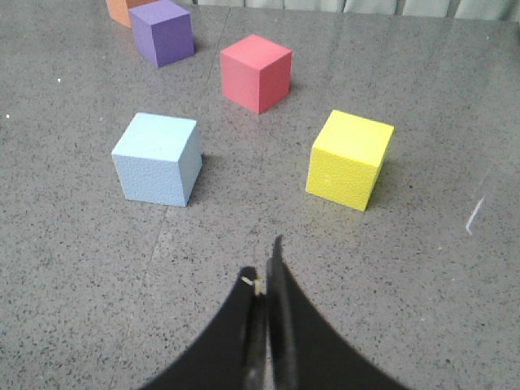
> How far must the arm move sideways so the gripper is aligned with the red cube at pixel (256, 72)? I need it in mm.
left: 7 mm
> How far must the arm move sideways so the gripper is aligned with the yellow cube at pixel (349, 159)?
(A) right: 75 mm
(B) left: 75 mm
(A)
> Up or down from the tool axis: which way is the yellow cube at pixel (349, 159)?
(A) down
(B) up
(A)
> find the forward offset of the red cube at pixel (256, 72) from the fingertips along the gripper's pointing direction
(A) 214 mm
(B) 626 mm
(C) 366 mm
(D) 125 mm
(C)
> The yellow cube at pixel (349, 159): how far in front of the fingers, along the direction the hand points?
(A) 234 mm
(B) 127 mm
(A)
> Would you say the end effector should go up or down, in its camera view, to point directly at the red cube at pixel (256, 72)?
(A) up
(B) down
(A)
